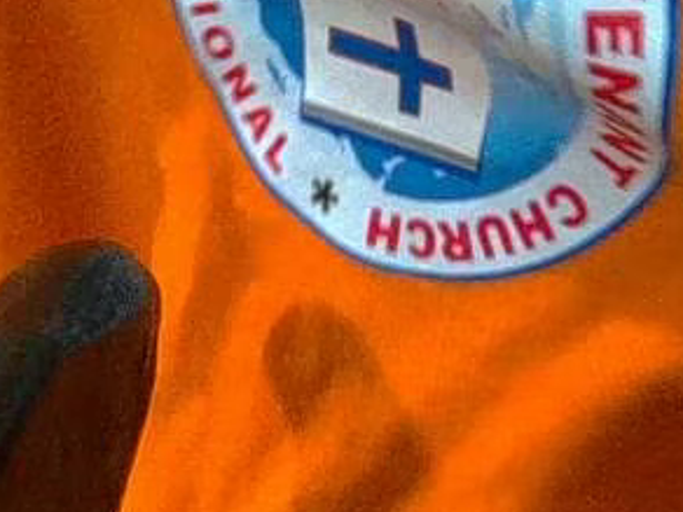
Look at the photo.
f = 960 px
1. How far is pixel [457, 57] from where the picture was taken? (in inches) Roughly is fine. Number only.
4
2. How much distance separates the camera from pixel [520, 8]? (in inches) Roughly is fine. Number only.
4
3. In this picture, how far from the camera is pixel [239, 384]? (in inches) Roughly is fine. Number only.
6
